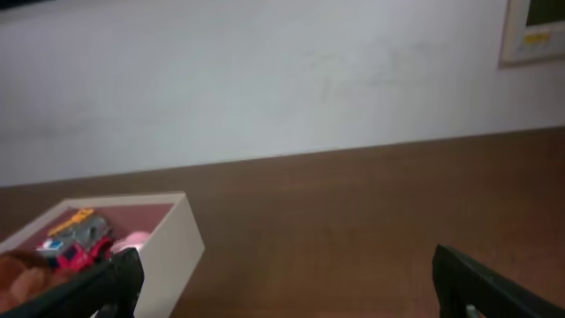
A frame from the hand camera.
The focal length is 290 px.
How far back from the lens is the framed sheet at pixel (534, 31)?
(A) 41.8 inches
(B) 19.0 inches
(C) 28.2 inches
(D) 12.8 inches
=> B
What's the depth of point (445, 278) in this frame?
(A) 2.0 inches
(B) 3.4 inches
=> B
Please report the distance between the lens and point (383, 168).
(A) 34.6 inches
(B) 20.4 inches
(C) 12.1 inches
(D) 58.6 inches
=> B
